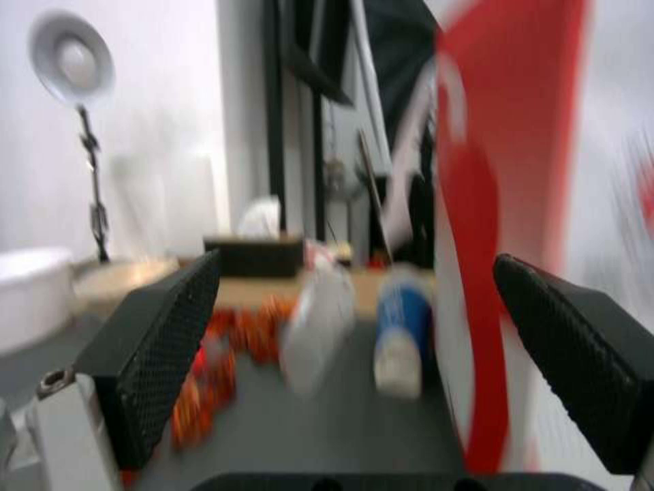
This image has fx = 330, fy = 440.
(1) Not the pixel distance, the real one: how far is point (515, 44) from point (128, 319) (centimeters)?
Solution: Measured point to point, point (515, 44) and point (128, 319) are 20.6 centimeters apart.
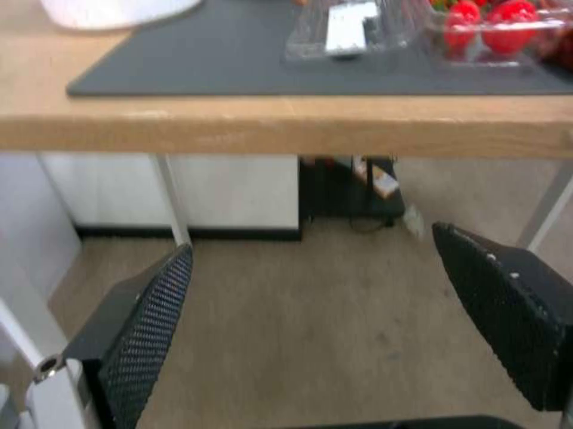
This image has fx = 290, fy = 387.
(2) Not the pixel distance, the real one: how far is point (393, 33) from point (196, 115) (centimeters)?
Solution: Measured point to point, point (393, 33) and point (196, 115) are 17.0 centimeters apart.
